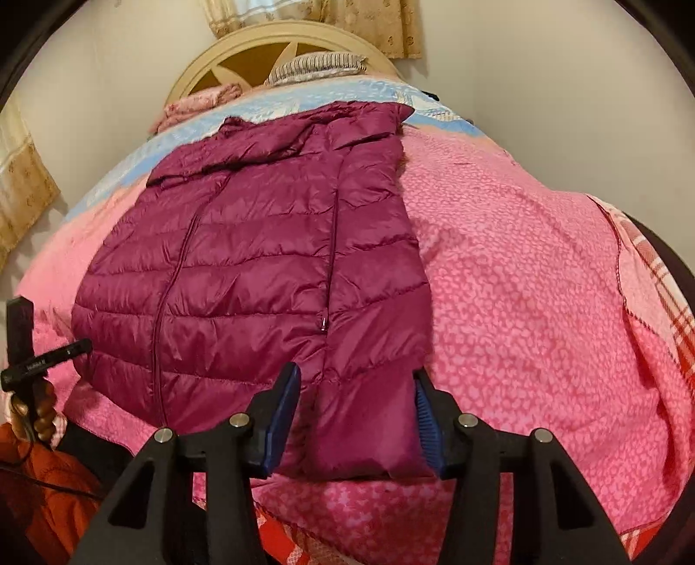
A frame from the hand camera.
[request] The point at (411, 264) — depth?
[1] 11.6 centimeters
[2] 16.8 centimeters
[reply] 2
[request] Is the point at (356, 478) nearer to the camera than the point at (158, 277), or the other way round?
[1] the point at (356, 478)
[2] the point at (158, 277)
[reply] 1
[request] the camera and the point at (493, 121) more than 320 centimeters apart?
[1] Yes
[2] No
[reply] 2
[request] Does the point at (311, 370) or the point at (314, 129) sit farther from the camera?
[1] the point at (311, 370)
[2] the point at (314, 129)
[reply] 2
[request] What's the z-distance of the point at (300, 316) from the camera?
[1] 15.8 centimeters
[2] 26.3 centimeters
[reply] 1
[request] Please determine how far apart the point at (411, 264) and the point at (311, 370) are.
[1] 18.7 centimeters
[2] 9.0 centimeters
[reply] 2
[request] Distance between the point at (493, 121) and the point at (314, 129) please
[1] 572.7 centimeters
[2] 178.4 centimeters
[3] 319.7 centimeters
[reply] 2
